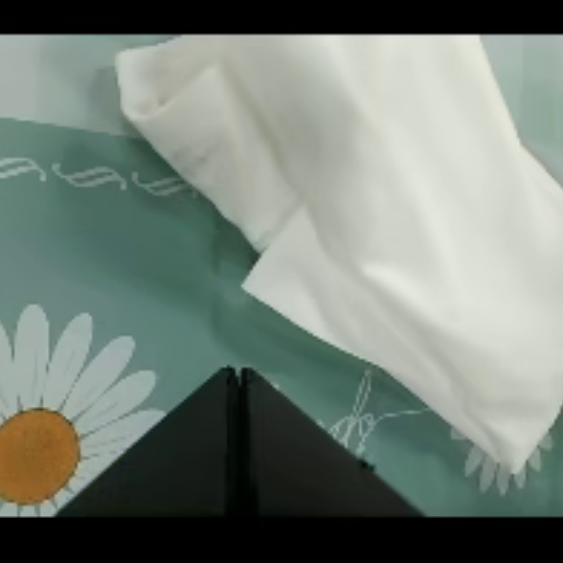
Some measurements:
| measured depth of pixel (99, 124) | 0.288 metres |
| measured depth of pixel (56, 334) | 0.280 metres |
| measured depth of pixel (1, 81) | 0.263 metres |
